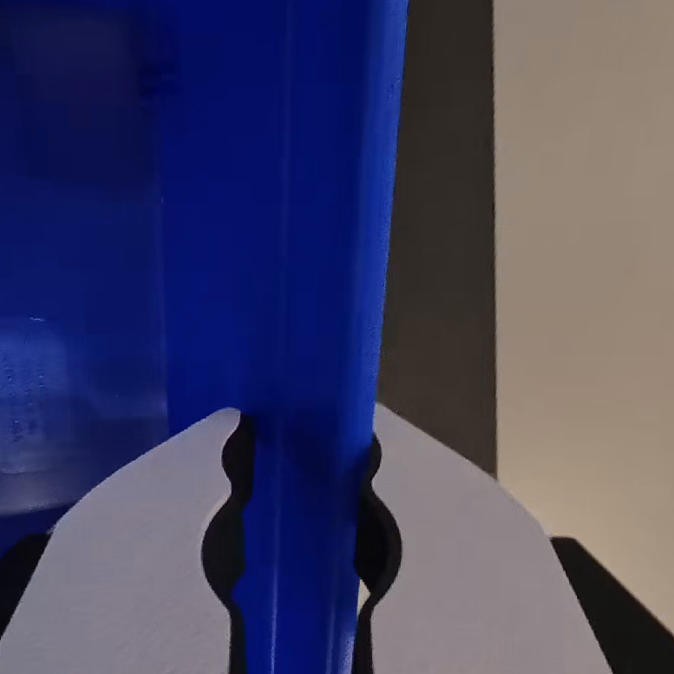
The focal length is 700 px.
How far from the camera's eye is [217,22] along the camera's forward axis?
15.0 cm

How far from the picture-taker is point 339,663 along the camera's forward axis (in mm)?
125

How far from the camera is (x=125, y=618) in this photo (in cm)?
7.5

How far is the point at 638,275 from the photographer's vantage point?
0.862ft

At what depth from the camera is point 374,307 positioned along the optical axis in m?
0.112

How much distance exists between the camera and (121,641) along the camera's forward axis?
2.83 inches

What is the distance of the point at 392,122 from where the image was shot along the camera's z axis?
0.108 meters
